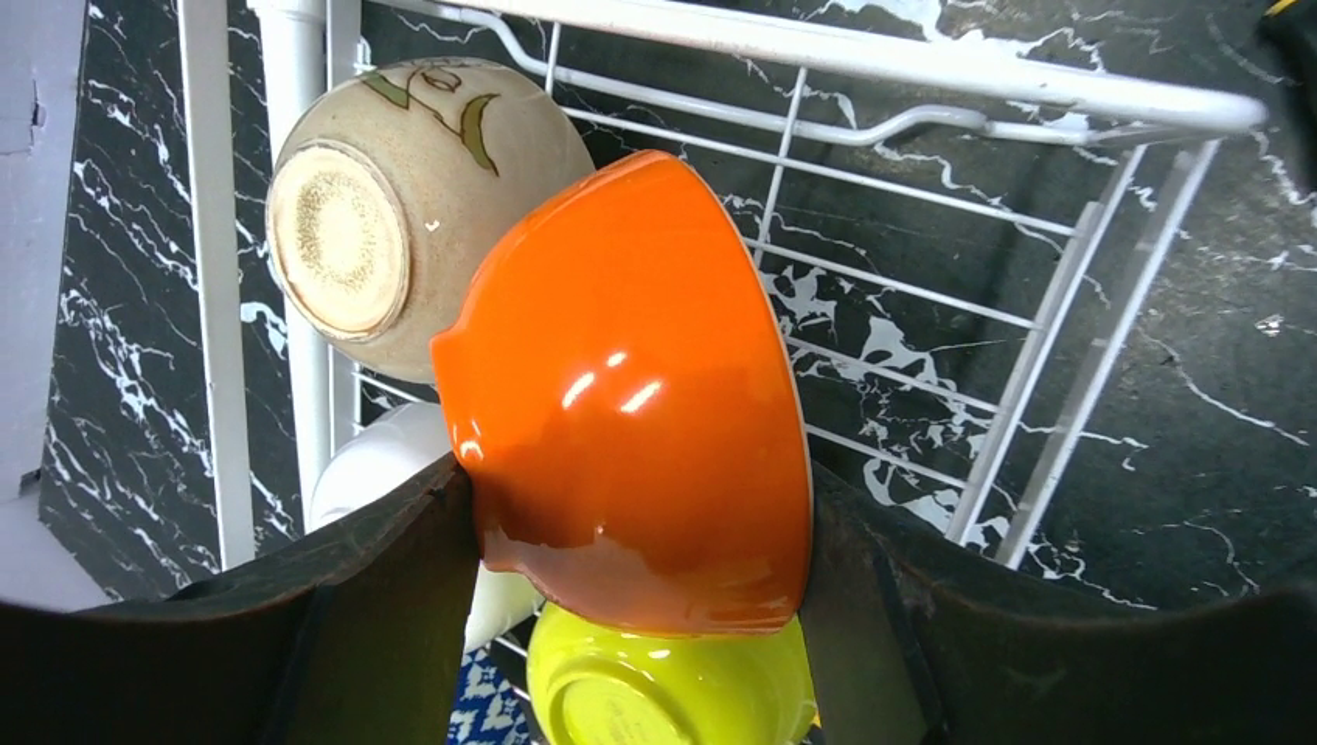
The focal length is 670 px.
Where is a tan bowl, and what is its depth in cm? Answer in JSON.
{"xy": [437, 146], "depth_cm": 18.8}
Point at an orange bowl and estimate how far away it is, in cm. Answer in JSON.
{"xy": [615, 379], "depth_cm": 11.1}
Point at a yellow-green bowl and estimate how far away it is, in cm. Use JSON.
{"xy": [628, 689], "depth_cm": 21.7}
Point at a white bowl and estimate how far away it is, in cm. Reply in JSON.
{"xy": [399, 443], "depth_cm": 26.5}
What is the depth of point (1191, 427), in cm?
21.1
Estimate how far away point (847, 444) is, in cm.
26.2
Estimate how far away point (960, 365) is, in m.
0.235
